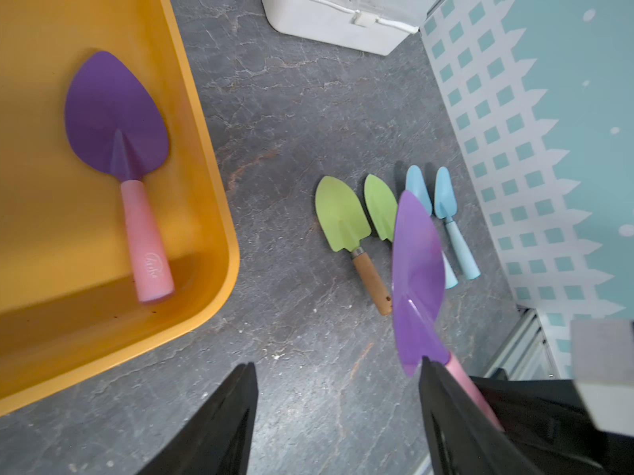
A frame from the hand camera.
<question>Which sits closer to the camera, the point at (213,188) or the point at (317,29), in this frame?</question>
<answer>the point at (213,188)</answer>
<question>What distance separates the point at (306,406) from the camera? A rough figure will do.</question>
<answer>300mm</answer>
<question>How far from the point at (306,406) is the point at (213,188)? A rough figure will do.</question>
<answer>238mm</answer>
<question>nearer the camera? the point at (110,197) or the point at (457,105)</question>
<answer>the point at (110,197)</answer>
